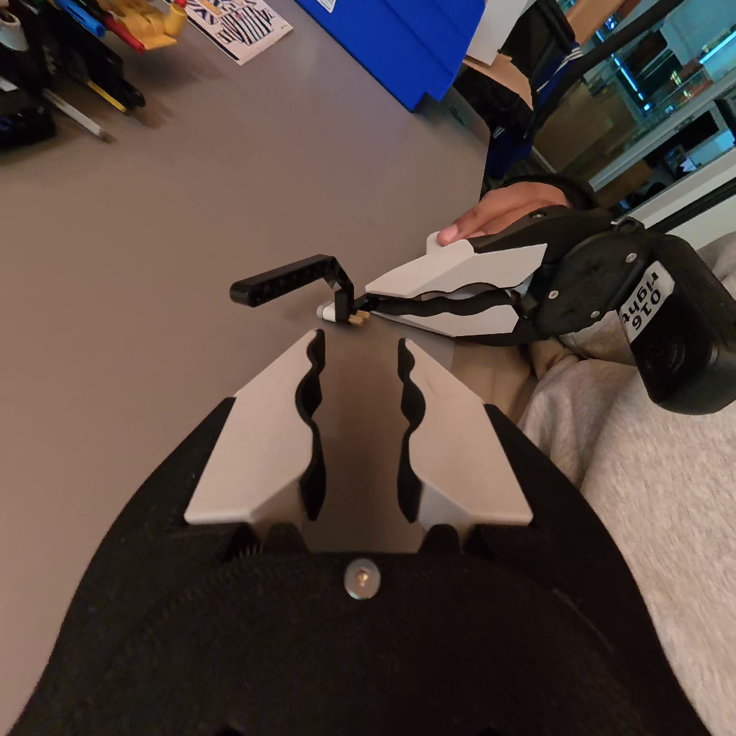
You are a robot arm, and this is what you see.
Input: Please report the distance between the lens and the spot at pixel column 142, row 356. Report lengths in mm.
Output: 125
Input: What's the depth to the spot at pixel column 508, row 464 (mm)?
Output: 74
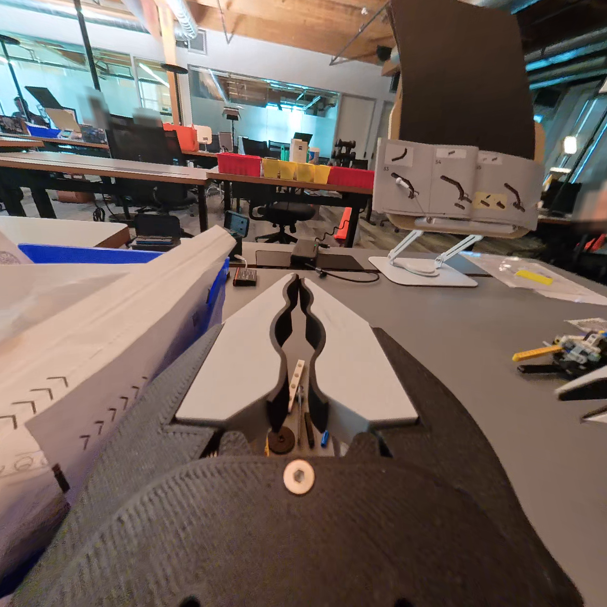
Input: Please report the distance between the lens and the spot at pixel column 64, row 309. Report lengths in mm.
Output: 125
Input: What's the depth to the spot at pixel column 322, row 536 (mm)?
Output: 43
